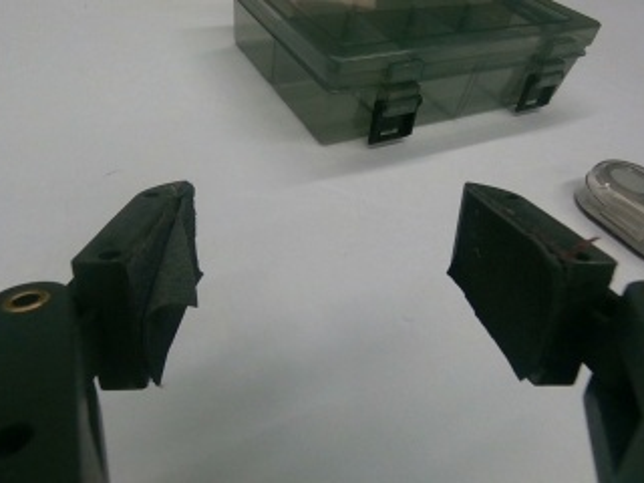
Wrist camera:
**Checking: how far is point (109,335) from my camera right now? Round it.**
7 cm

**Checking: how far is point (300,415) from my camera right now? Round it.**
14 cm

**Checking: how far is point (363,401) from my camera right now? Round it.**
14 cm

**Checking: how far is point (363,403) from my camera right now? Round it.**
14 cm

**Checking: how far is point (542,83) from my camera right now? Round it.**
27 cm

**Checking: how far is point (262,407) from my camera right now? Round it.**
14 cm

**How far back from the lens is point (580,141)? Round it.**
28 cm

**Taking depth into account, what's the distance between point (542,83) and point (109,335)? Round it.**
29 cm

